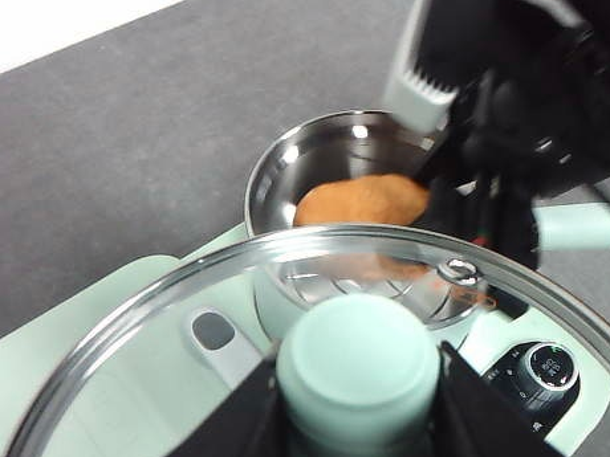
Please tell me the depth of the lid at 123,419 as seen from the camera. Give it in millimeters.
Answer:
328 mm
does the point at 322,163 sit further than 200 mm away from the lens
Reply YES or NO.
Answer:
YES
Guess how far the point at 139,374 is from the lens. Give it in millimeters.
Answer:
342 mm
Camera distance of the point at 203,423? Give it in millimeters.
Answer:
92 mm
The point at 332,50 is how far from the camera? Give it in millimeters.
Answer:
642 mm
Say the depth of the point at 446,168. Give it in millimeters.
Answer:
293 mm
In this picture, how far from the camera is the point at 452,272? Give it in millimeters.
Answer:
176 mm
